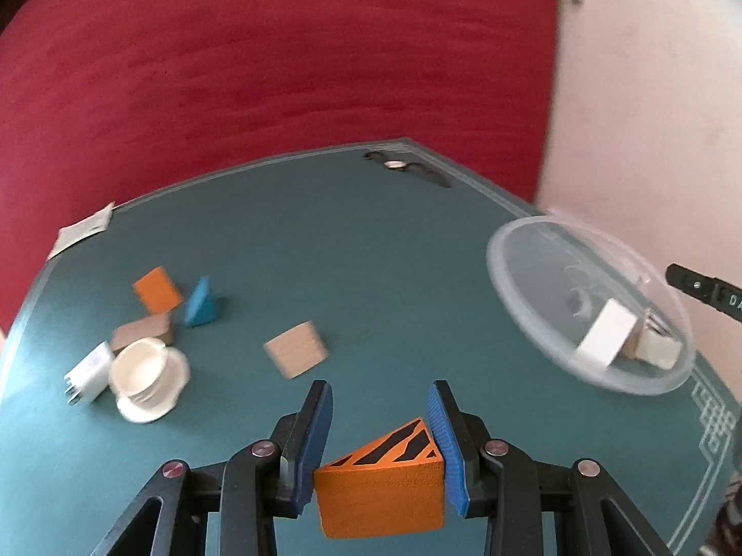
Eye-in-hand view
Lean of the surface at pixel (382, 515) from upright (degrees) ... 43
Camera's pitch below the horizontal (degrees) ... 39
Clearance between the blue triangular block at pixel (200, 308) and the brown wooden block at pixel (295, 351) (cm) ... 7
